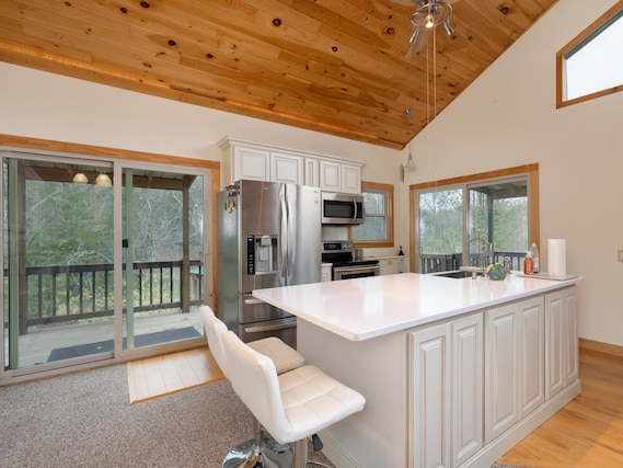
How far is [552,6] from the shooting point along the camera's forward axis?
3479 mm

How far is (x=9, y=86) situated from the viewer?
2793mm

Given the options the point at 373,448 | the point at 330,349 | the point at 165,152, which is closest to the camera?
the point at 373,448

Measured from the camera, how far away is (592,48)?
10.8 ft

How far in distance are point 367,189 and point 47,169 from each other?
13.0 ft

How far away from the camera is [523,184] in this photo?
3847 mm

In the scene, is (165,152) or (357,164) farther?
(357,164)

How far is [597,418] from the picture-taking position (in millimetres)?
2086

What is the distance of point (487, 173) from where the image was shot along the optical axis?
4.13 metres

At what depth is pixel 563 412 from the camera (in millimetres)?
2158

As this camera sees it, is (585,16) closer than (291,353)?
No

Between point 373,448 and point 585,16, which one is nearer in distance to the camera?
point 373,448

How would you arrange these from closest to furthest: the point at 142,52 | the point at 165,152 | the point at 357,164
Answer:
1. the point at 142,52
2. the point at 165,152
3. the point at 357,164

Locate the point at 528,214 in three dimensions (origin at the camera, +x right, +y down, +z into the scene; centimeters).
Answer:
(272, -25, 378)

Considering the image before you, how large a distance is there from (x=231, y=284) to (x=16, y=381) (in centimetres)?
198

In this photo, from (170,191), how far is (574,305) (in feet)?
13.1

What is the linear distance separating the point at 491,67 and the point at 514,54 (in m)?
0.29

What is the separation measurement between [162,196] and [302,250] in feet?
5.53

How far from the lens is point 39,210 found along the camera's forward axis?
3.01 metres

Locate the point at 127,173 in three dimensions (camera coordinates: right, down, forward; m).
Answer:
(-1.94, -0.64, 3.35)

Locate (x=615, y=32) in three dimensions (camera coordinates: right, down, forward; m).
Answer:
(3.23, -2.13, 3.16)

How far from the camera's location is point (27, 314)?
9.83 feet

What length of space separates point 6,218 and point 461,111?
5414 mm
